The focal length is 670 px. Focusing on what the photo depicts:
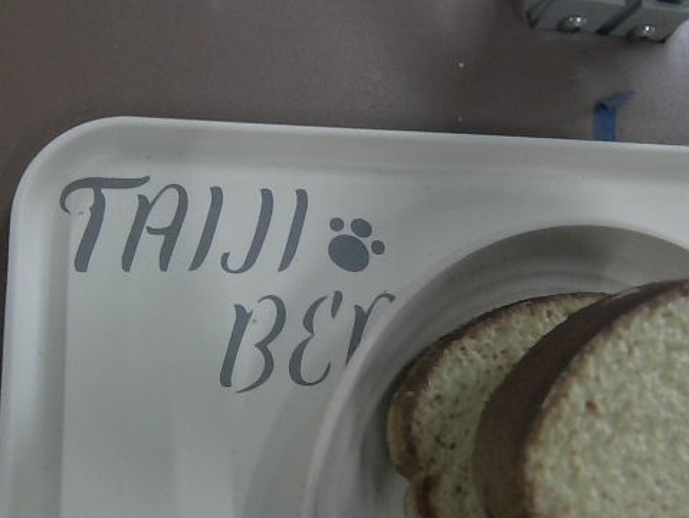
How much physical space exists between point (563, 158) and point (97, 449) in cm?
19.3

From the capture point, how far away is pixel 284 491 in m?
0.204

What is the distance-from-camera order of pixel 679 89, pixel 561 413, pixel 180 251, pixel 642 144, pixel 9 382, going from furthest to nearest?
pixel 679 89 > pixel 642 144 > pixel 180 251 > pixel 9 382 > pixel 561 413

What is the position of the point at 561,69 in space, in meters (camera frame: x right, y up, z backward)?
(0.087, 0.076, -0.274)

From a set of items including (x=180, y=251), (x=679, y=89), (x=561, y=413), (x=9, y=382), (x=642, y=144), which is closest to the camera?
(x=561, y=413)

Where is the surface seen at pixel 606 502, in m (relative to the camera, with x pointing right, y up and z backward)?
(0.056, -0.052, -0.148)

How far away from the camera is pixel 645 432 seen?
0.505ft

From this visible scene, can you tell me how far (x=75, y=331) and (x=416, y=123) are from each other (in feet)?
0.458

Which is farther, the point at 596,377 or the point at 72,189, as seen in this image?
the point at 72,189

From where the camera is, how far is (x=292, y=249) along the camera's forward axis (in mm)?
223

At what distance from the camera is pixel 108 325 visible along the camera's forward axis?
20.0cm

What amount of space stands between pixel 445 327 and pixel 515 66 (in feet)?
0.379

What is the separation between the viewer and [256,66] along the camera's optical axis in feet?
0.774

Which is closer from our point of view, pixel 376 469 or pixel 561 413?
pixel 561 413

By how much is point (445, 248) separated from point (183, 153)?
9.6cm

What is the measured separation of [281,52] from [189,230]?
0.075 meters

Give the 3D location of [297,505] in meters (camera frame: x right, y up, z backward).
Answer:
(-0.015, -0.075, -0.204)

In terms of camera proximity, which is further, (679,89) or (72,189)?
(679,89)

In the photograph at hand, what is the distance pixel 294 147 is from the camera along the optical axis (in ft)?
0.746

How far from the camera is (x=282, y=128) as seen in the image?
22.4 cm

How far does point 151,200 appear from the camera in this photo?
0.213m

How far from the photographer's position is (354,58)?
0.248 meters

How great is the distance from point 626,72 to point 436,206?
0.360 ft
